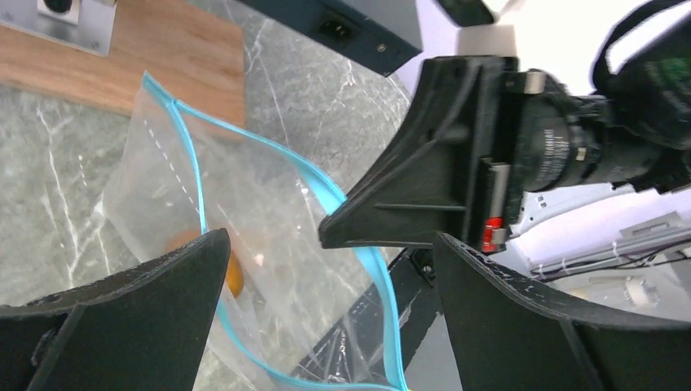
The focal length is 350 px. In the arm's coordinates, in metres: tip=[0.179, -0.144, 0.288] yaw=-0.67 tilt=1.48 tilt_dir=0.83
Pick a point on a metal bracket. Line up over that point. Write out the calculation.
Metal bracket: at (80, 28)
Going straight down, the gripper lands at: (164, 338)
Error right in the image: about -0.181 m
Error up in the image: about 0.312 m
Image right, in the arm's axes = (cos(yaw), sin(yaw)) = (cos(-0.67), sin(-0.67)) = (0.784, -0.621)
Image up, in the arm's axes = (-sin(yaw), cos(yaw)) = (0.621, 0.784)
Move = error right * image right + error up * image up = -0.181 * (0.784, -0.621) + 0.312 * (0.621, 0.784) = (0.052, 0.357) m
New position = tip + move = (0.179, -0.144) + (0.052, 0.357) = (0.231, 0.213) m
Length of the move = sqrt(0.052^2 + 0.357^2) = 0.361 m
Lined up before the move (within 0.02 m)? 0.361 >= 0.02, so no
